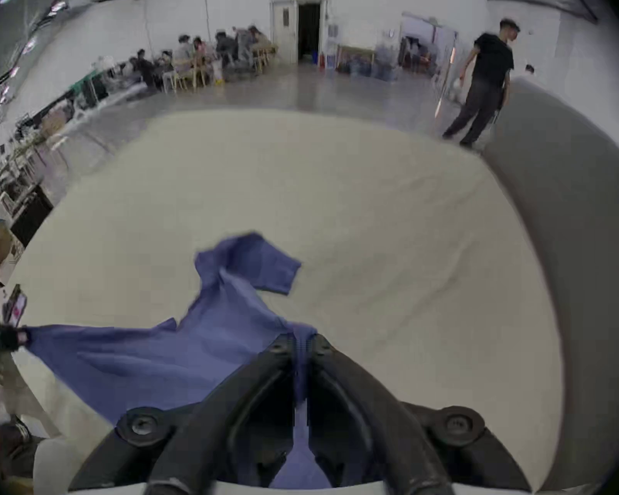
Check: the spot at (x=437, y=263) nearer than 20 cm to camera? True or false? False.
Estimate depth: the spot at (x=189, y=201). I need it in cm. 53.5 cm.
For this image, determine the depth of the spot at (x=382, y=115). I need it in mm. 2463 mm.
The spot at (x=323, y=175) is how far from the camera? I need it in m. 0.621 m.
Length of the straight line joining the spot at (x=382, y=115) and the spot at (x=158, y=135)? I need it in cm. 267.0 cm.
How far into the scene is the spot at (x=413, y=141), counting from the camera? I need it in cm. 84.2 cm.
